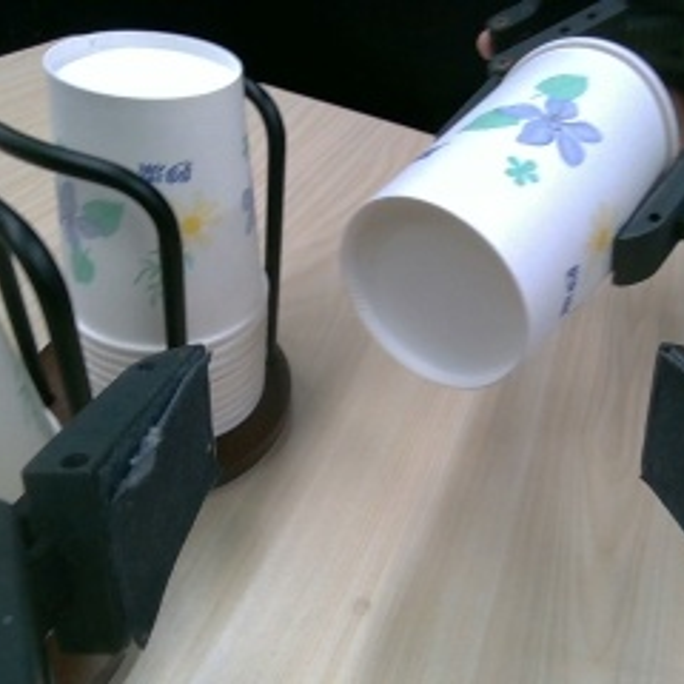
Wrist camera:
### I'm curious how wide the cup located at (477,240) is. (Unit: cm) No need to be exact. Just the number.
5

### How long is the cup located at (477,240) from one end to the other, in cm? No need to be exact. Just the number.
10

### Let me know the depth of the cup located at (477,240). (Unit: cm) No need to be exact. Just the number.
13

